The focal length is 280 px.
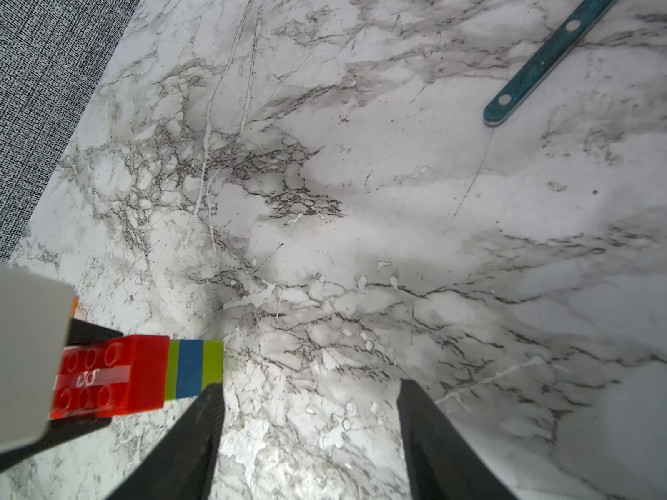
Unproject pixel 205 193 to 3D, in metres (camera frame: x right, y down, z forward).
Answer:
(-0.124, -0.051, 0.258)

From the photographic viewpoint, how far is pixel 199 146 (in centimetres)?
28.2

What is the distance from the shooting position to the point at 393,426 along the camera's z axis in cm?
14.9

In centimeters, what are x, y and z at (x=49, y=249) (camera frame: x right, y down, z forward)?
(-40.4, -0.1, 36.2)

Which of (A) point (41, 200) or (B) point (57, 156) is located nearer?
(A) point (41, 200)

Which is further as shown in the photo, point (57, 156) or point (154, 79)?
point (57, 156)

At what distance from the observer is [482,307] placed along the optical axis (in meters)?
0.148

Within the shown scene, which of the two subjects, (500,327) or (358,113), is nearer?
(500,327)

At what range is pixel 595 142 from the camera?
148 millimetres

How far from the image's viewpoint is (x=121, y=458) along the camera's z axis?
8.30 inches

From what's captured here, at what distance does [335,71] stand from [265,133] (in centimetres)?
7.7

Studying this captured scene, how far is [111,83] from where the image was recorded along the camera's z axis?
433mm

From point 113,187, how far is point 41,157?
0.271 meters

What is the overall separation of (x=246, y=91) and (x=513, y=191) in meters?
0.251

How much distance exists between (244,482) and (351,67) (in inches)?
11.21

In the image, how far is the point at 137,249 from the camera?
279 millimetres

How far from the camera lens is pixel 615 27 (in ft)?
0.522

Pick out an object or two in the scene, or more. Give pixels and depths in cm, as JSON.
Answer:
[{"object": "fork", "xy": [546, 65], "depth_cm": 16.0}, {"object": "narrow lime-blue-lime stem", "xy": [196, 367], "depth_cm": 17.3}]
